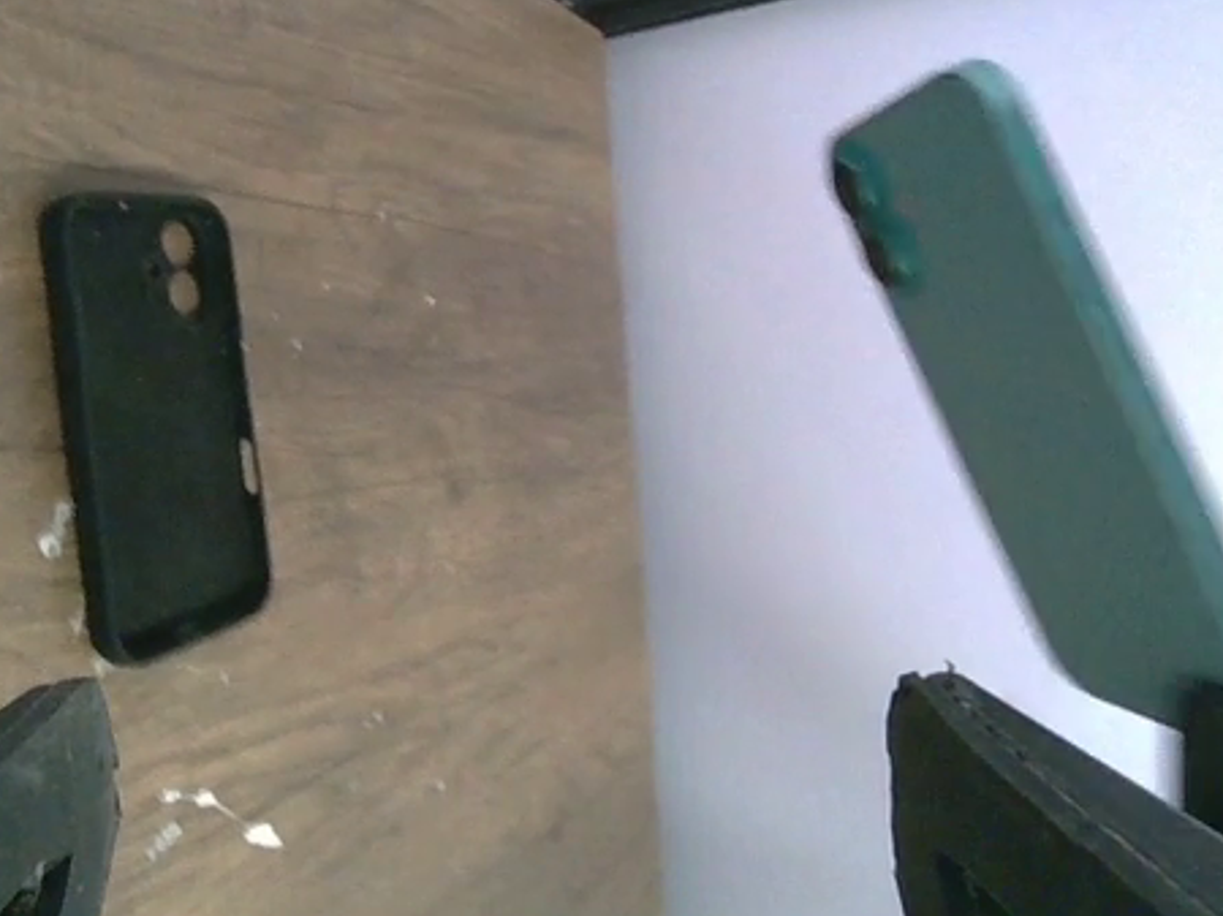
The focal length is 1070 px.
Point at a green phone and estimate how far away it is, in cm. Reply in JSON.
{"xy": [949, 186], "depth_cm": 21.8}
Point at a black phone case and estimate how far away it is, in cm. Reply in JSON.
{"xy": [150, 371], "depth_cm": 35.9}
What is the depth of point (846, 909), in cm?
74.8
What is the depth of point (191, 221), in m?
0.382
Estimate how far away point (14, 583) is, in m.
0.310
